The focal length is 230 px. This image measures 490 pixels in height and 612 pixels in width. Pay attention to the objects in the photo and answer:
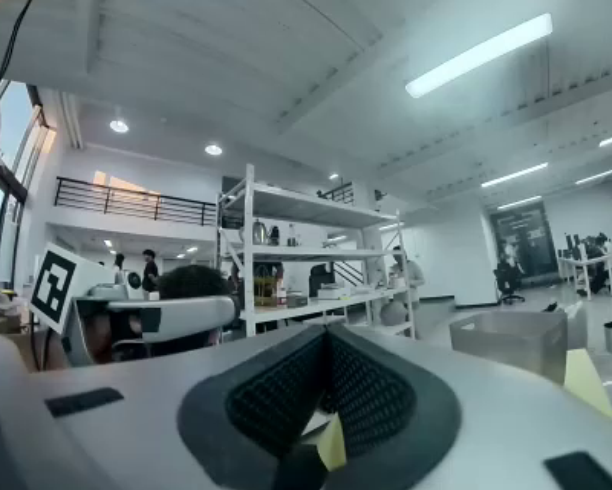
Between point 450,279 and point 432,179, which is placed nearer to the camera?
point 432,179

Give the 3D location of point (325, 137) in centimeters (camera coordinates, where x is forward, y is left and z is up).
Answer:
(274.3, -23.3, 139.1)

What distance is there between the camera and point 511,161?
3.221m

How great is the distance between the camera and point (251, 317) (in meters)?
1.381

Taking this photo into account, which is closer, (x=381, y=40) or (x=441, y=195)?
(x=381, y=40)

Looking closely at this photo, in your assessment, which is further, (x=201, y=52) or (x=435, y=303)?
(x=435, y=303)

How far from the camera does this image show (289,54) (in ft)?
4.939

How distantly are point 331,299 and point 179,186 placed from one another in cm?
649.0

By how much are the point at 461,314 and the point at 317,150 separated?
4790 mm

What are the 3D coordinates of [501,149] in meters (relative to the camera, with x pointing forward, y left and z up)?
(2.839, -3.270, 1.514)

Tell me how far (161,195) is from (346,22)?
679.9 centimetres

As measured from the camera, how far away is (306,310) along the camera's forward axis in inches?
65.02

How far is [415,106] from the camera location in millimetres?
2099

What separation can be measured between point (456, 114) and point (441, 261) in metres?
4.589

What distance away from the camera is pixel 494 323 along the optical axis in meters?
0.770

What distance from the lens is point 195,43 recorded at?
1326 mm

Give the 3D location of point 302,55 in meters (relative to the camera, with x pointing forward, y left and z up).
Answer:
(1.523, 0.064, 1.554)

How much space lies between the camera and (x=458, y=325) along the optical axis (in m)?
0.772

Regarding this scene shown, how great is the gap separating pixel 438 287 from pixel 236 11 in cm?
692.2

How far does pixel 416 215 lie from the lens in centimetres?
629.8

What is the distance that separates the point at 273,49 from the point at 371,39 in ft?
2.639

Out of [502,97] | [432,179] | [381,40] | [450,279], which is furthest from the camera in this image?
[450,279]

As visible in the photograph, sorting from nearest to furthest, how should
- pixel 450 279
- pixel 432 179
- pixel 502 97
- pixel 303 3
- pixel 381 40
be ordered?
1. pixel 303 3
2. pixel 381 40
3. pixel 502 97
4. pixel 432 179
5. pixel 450 279
